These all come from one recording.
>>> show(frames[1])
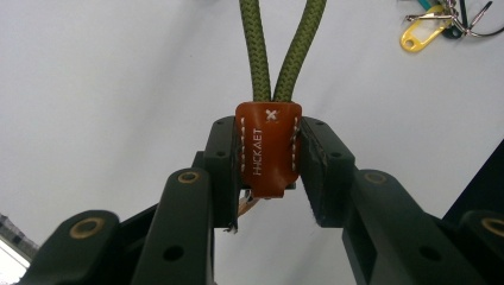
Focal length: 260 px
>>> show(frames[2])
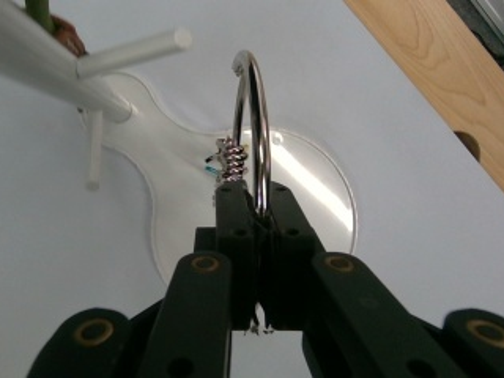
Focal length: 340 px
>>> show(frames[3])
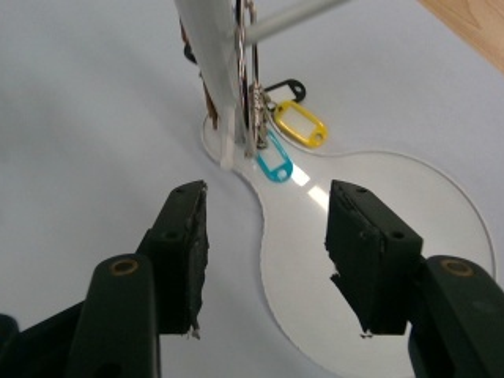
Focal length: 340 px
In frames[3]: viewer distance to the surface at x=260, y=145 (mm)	273
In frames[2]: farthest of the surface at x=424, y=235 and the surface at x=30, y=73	surface at x=424, y=235
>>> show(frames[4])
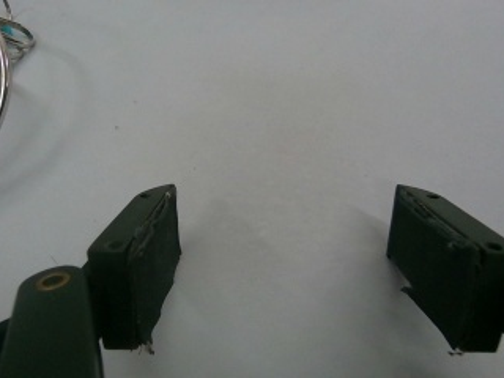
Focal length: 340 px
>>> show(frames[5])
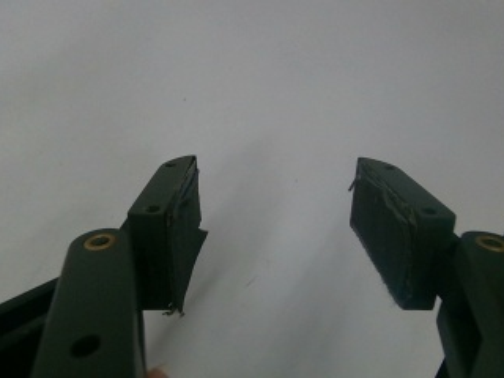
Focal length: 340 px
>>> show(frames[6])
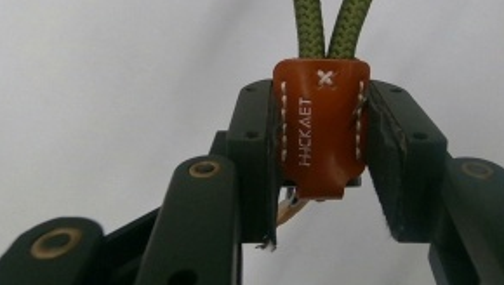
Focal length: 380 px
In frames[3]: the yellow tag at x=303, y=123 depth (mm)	280
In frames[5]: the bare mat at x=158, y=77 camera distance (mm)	158
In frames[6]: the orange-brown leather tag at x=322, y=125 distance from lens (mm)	102
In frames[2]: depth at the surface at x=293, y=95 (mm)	282
